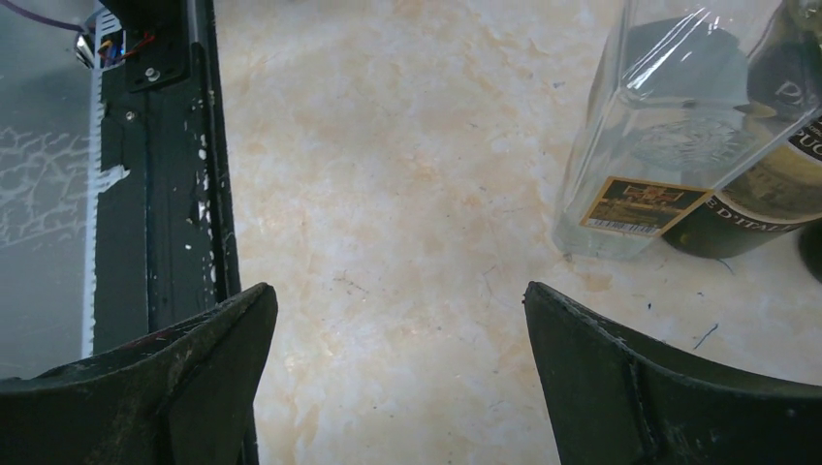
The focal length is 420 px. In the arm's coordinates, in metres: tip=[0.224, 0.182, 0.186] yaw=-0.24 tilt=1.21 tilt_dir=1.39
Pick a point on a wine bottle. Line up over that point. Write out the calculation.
Wine bottle: pixel (769, 202)
Where the gripper would land: (440, 340)
Error right in the image ≈ 0.172 m
Error up in the image ≈ 0.053 m
Image right, in the arm's axes = (cos(yaw), sin(yaw)) = (cos(-0.24), sin(-0.24)) = (0.971, -0.238)
Image up, in the arm's axes = (-sin(yaw), cos(yaw)) = (0.238, 0.971)
Move = error right × image right + error up × image up = 0.172 × (0.971, -0.238) + 0.053 × (0.238, 0.971) = (0.180, 0.011) m
Target = tip + move = (0.224, 0.182) + (0.180, 0.011) = (0.404, 0.193) m
Distance to move = √(0.180² + 0.011²) = 0.180 m
Lined up already (within 0.02 m)? 0.180 ≥ 0.02, so no
